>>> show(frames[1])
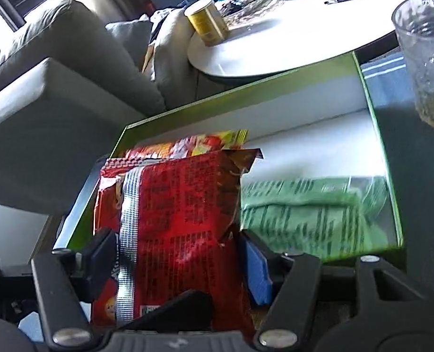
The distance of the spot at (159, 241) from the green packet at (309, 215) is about 12.3 cm.
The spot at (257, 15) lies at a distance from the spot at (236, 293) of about 90.6 cm.
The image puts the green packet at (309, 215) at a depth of 21.7 cm.
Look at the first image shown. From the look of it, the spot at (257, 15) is 88.2 cm from the camera.
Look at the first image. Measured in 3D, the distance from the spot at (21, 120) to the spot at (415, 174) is 54.1 cm.
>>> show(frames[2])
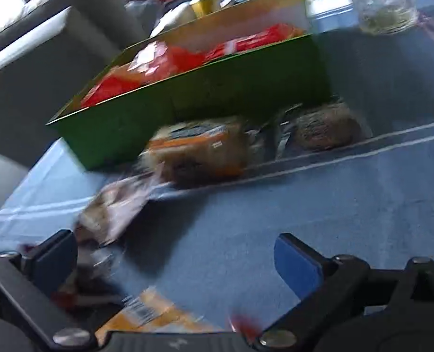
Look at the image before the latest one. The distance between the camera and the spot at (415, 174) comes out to 24.4 cm.
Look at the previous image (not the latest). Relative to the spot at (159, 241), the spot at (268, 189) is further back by 13.3 cm.
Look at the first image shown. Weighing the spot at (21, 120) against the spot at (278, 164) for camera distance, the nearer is the spot at (278, 164).
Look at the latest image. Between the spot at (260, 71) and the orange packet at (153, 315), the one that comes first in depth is the orange packet at (153, 315).
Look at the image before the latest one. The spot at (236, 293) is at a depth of 11.8 cm.
